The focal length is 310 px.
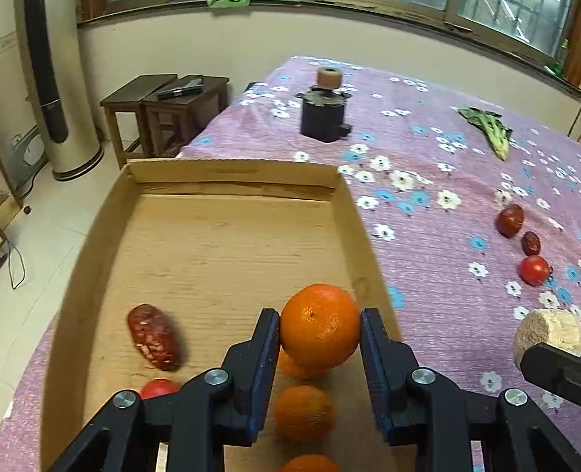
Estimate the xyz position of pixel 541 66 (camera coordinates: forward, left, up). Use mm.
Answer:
(930, -1134, 800)

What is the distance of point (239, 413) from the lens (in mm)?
72

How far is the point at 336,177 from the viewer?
28.9 centimetres

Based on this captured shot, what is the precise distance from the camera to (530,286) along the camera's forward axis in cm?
24.3

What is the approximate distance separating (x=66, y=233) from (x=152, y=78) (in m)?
0.890

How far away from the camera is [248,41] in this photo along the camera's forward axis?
1.235m

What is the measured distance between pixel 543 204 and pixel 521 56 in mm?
1238

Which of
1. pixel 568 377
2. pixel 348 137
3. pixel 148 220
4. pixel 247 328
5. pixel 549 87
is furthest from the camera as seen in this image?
pixel 549 87

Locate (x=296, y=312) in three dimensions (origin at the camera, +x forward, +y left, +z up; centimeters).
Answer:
(11.5, -0.2, -2.9)

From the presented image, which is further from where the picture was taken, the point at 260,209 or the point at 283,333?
the point at 260,209

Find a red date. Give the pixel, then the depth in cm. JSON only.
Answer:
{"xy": [154, 344], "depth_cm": 16.3}

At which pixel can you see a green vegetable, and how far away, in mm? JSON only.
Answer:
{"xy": [486, 128], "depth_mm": 459}

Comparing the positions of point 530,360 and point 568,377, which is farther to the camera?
point 530,360

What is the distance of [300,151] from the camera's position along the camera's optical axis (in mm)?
366

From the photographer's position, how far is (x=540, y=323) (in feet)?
0.338

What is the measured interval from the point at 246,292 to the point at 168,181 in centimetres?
13.3

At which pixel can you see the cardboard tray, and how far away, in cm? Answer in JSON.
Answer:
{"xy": [213, 229], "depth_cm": 26.0}

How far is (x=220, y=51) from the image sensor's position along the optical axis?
128.8cm

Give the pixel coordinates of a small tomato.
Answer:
(159, 389)

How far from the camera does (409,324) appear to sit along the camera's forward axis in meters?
0.219

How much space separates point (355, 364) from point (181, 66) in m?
1.639
